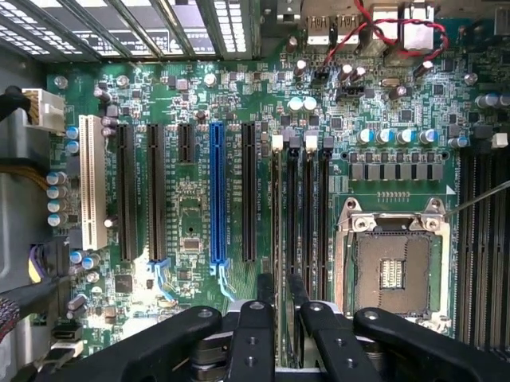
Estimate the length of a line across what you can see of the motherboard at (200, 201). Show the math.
Real span ≈ 26.8 cm
Edges: (50, 203), (457, 199)
Span in the image = √((457 - 50)² + (203 - 199)²) = 407 px
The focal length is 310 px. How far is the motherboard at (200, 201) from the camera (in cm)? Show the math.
Distance from the camera = focal length × real span / span in the image = 310 × 26.8 / 407 = 20.4 cm
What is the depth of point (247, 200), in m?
0.20
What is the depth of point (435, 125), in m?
0.20
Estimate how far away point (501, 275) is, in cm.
20.9
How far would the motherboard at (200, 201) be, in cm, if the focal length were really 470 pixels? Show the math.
Distance from the camera = focal length × real span / span in the image = 470 × 26.8 / 407 = 30.9 cm
